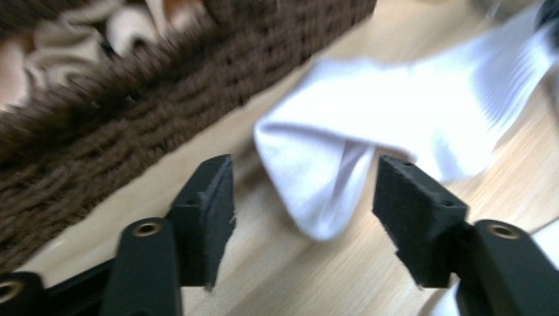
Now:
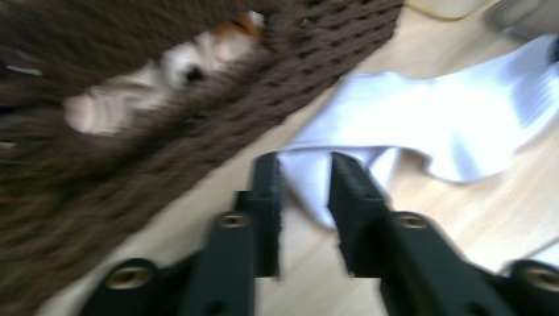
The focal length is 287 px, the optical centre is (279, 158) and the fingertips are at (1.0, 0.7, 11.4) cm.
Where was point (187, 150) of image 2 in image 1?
[128, 134]
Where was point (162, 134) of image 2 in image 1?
[89, 116]
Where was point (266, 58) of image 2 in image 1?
[213, 31]
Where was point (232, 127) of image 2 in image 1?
[182, 108]
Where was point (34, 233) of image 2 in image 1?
out of view
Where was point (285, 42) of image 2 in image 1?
[234, 13]
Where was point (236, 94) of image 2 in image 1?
[182, 71]
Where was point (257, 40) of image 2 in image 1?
[205, 8]
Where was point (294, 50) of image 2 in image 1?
[253, 22]
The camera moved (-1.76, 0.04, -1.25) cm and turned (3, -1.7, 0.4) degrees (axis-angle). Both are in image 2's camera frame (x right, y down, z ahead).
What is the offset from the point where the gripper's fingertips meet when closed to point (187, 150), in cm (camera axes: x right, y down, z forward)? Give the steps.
Same point in image 1: (128, 134)
Lens distortion: small
Corrected for the turn = (128, 134) rotated by (-3, 1.7, -0.4) degrees = (139, 150)
Disparity in x = 139 - 187 = -48 px
Pixels from centre = 139 - 279 = -140 px
Depth = (focal length * move right - pixels from centre * move ahead) / disparity = (287 * (-1.76) - (-140) * (-1.25)) / (-48) = (-505.12 - 175) / (-48) = -680.12 / (-48) = 14.2 cm
Right of the camera = (x - centre x) * depth / focal length = (187 - 279) * 14.2 / 287 = -4.6 cm
Down from the camera = (y - centre y) * depth / focal length = (150 - 158) * 14.2 / 287 = -0.4 cm
From the fingertips = (right, down, depth) - fingertips = (-4.6, -0.4, 14.2) - (1.0, 0.7, 11.4) = (-5.6, -1.1, 2.8) cm
Between the fingers? no
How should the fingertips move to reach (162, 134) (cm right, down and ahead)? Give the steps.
Same point in image 1: (89, 116)
Lens distortion: small
Corrected for the turn = (89, 116) rotated by (-3, 1.7, -0.4) degrees = (102, 133)
Disparity in x = 102 - 162 = -60 px
Pixels from centre = 102 - 279 = -177 px
Depth = (focal length * move right - pixels from centre * move ahead) / disparity = (287 * (-1.76) - (-177) * (-1.25)) / (-60) = (-505.12 - 221.25) / (-60) = -726.37 / (-60) = 12.1 cm
Right of the camera = (x - centre x) * depth / focal length = (162 - 279) * 12.1 / 287 = -4.9 cm
Down from the camera = (y - centre y) * depth / focal length = (134 - 158) * 12.1 / 287 = -1.0 cm
From the fingertips = (right, down, depth) - fingertips = (-4.9, -1.0, 12.1) - (1.0, 0.7, 11.4) = (-5.9, -1.7, 0.7) cm
Between the fingers? no
